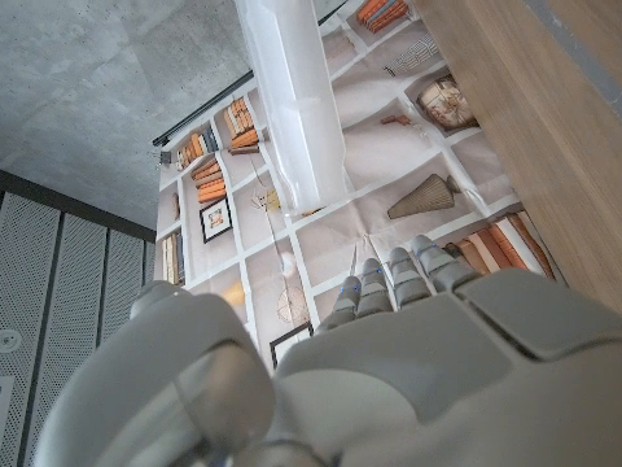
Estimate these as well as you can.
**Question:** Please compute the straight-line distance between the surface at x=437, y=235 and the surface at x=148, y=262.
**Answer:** Approx. 60.3 in

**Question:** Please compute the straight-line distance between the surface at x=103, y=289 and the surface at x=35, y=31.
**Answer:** Approx. 35.9 in

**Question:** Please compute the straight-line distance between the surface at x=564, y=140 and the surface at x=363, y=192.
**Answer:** Approx. 13.6 in

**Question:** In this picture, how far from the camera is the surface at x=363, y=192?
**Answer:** Approx. 24.0 in

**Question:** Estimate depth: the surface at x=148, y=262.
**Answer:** Approx. 62.1 in

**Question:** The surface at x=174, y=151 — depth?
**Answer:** Approx. 40.4 in

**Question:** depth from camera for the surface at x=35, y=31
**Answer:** Approx. 33.5 in

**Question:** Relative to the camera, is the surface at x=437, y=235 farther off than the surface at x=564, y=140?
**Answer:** Yes

